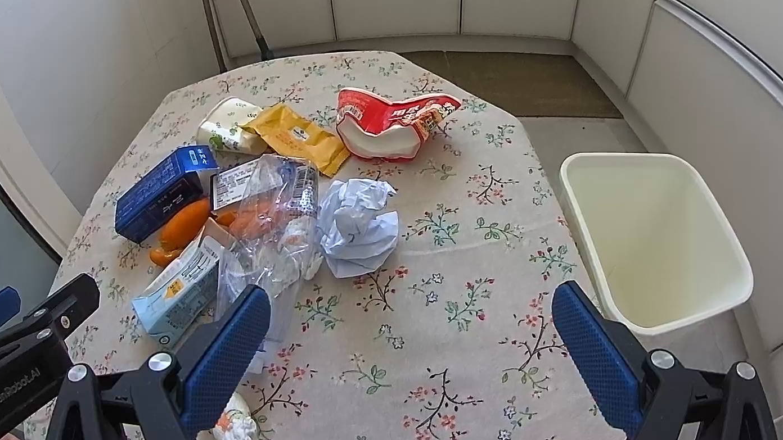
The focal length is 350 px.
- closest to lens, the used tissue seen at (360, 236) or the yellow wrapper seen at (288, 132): The used tissue
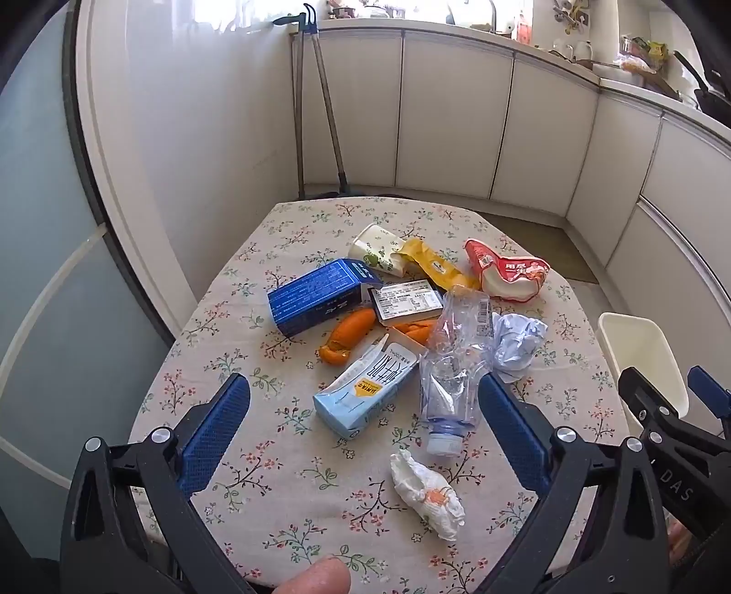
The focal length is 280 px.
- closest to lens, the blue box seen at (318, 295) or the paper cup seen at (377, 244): The blue box
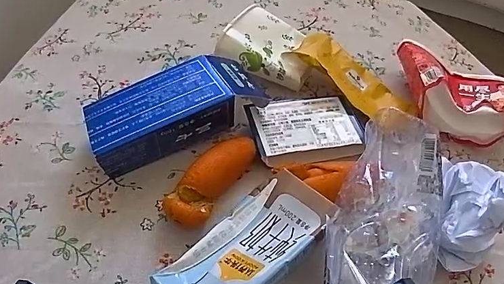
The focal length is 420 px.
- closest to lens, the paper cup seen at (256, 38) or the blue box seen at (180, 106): The blue box
